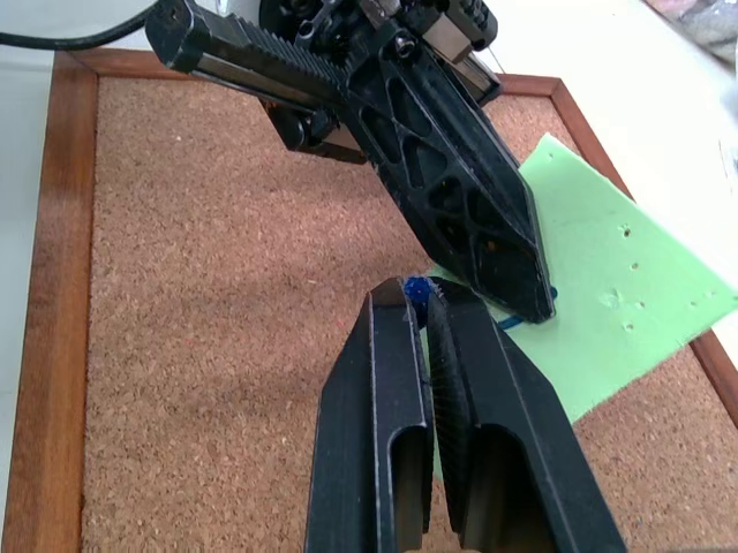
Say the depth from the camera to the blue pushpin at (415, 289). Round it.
about 9 cm
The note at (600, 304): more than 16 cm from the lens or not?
no
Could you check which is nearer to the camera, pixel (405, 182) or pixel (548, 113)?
pixel (405, 182)
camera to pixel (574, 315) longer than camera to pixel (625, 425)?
no
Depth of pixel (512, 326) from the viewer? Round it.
about 11 cm
